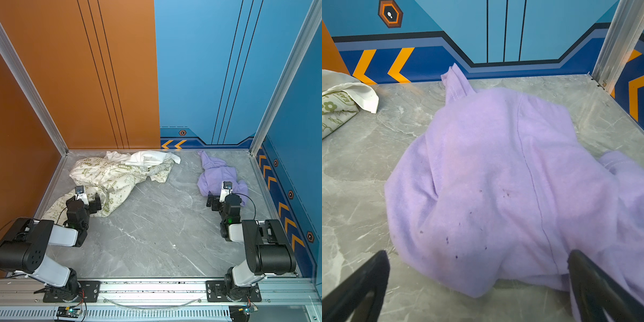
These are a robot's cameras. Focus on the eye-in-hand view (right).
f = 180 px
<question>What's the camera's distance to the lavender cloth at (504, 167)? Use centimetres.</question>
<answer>That's 14.7 centimetres.</answer>
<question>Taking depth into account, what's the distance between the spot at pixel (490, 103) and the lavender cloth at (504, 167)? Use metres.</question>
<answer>Around 0.063 metres, point to point.</answer>
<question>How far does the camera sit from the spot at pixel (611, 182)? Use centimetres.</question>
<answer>I'd estimate 13.2 centimetres.</answer>
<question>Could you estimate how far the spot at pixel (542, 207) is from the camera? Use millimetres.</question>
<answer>141 millimetres, roughly.</answer>
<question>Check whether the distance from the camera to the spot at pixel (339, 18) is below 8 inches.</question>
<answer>No</answer>
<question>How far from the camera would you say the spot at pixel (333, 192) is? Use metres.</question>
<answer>It's 0.213 metres away.</answer>
